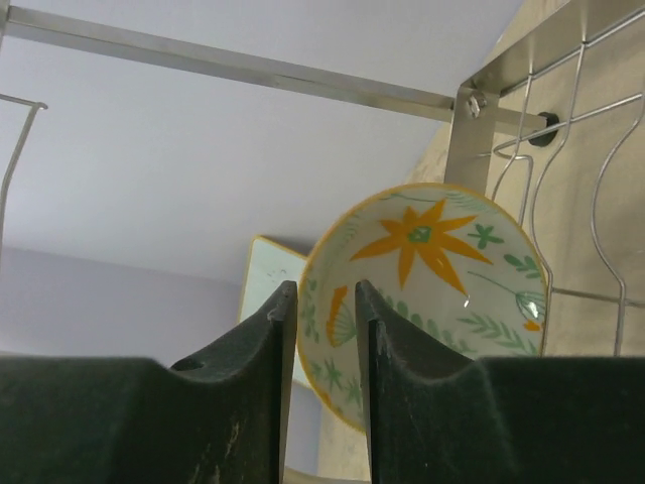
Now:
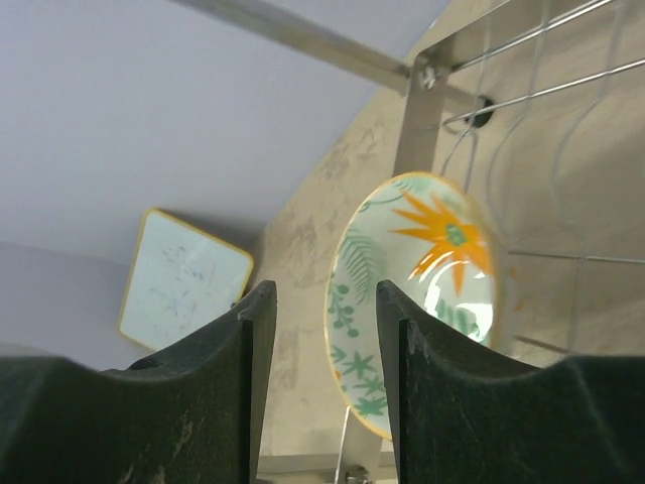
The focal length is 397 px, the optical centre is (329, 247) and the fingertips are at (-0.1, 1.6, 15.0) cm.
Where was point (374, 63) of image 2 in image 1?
[415, 101]
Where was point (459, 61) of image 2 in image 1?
[508, 84]
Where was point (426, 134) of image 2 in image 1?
[477, 161]
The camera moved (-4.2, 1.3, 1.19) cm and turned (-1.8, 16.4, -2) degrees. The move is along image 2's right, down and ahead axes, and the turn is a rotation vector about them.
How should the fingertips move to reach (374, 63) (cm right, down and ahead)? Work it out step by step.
Same point in image 1: (415, 101)
Lens distortion: small
With the camera's turn undone = (415, 101) rotated by (1.8, -16.4, 2) degrees = (306, 91)
Disparity in x = 306 - 374 = -68 px
Pixels from centre = 306 - 329 = -23 px
Depth = (focal length * move right - pixels from centre * move ahead) / disparity = (397 * (-4.2) - (-23) * 1.19) / (-68) = (-1667.4 - (-27.37)) / (-68) = -1640.03 / (-68) = 24.1 cm
Right of the camera = (x - centre x) * depth / focal length = (374 - 329) * 24.1 / 397 = 2.7 cm
Down from the camera = (y - centre y) * depth / focal length = (63 - 247) * 24.1 / 397 = -11.2 cm
From the fingertips = (right, down, depth) - fingertips = (2.7, -11.2, 24.1) - (-0.1, 1.6, 15.0) = (2.8, -12.8, 9.1) cm
Would closing now pinch that exact spot? no
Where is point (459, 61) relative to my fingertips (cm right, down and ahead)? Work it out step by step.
Same point in image 1: (508, 84)
Lens distortion: small
With the camera's turn undone = (508, 84) rotated by (1.8, -16.4, 2) degrees = (390, 87)
Disparity in x = 390 - 459 = -69 px
Pixels from centre = 390 - 329 = 61 px
Depth = (focal length * move right - pixels from centre * move ahead) / disparity = (397 * (-4.2) - 61 * 1.19) / (-69) = (-1667.4 - 72.59) / (-69) = -1739.99 / (-69) = 25.2 cm
Right of the camera ~ 8.3 cm
Down from the camera ~ -12.0 cm
From the fingertips = (right, down, depth) - fingertips = (8.3, -12.0, 25.2) - (-0.1, 1.6, 15.0) = (8.4, -13.6, 10.2) cm
Would closing now pinch that exact spot? no
